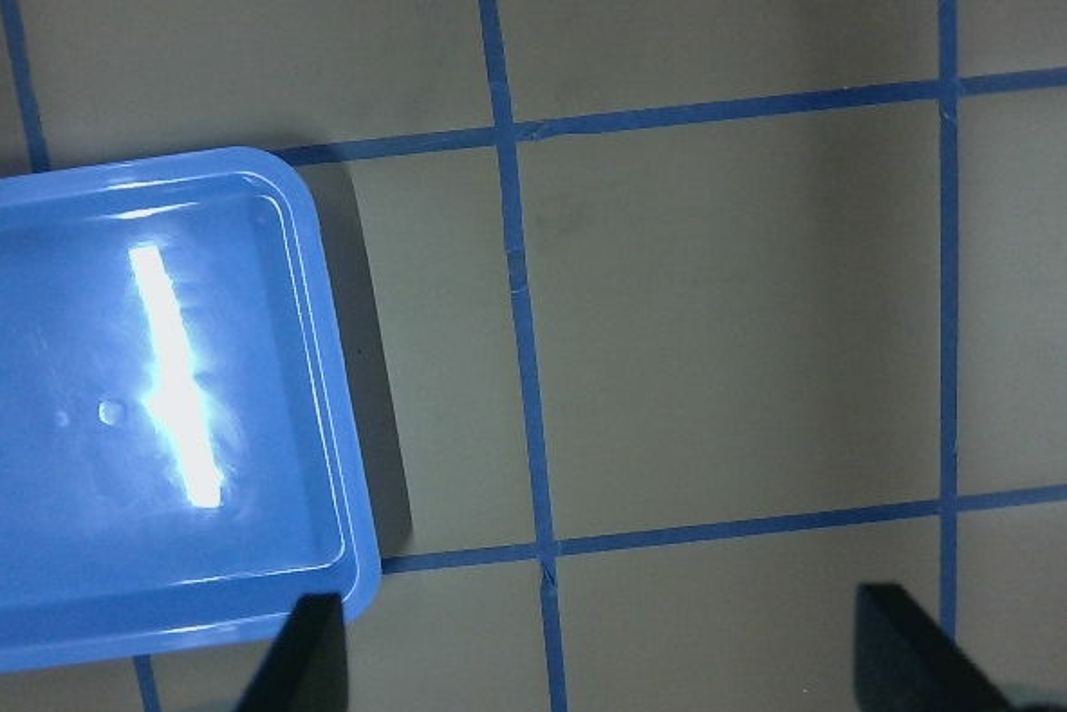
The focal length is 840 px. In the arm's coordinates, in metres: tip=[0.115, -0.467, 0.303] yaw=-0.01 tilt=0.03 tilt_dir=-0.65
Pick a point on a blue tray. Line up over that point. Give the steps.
Blue tray: pixel (157, 476)
Going straight down, the gripper lands at: (542, 337)
Error right in the image ≈ -0.219 m
Error up in the image ≈ -0.074 m
Image right, in the arm's axes = (cos(yaw), sin(yaw)) = (cos(-0.01), sin(-0.01)) = (1.000, -0.010)
Image up, in the arm's axes = (-sin(yaw), cos(yaw)) = (0.010, 1.000)
Move = error right * image right + error up * image up = -0.219 * (1.000, -0.010) + (-0.074) * (0.010, 1.000) = (-0.220, -0.072) m
Target = tip + move = (0.115, -0.467) + (-0.220, -0.072) = (-0.105, -0.539) m
Distance to move = sqrt((-0.220)^2 + (-0.072)^2) = 0.231 m
Lined up before moving (within 0.02 m)? 0.231 >= 0.02, so no
